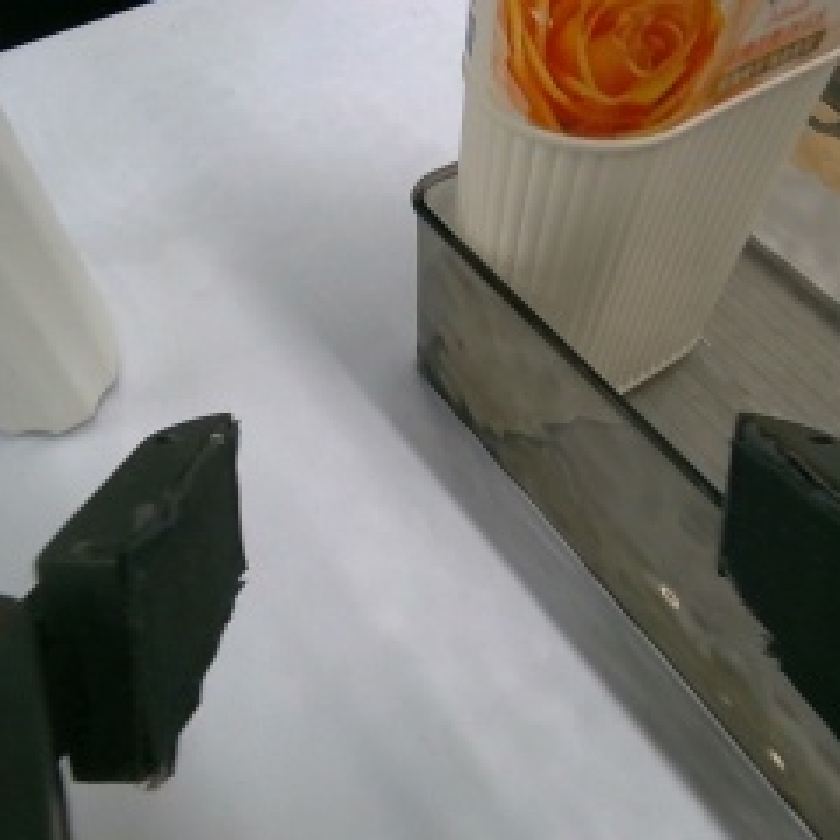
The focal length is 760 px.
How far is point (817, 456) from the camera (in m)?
0.086
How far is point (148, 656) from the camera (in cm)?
6.9
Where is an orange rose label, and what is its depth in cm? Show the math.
Position in the image: (603, 68)
Endpoints: (498, 68), (712, 68)
Apparent span = 712 - 498 = 214 px
Actual span: about 4.0 cm
Depth = focal length * actual span / apparent span = 760 * 4.0 / 214 = 14.2 cm
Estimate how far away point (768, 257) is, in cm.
29.8
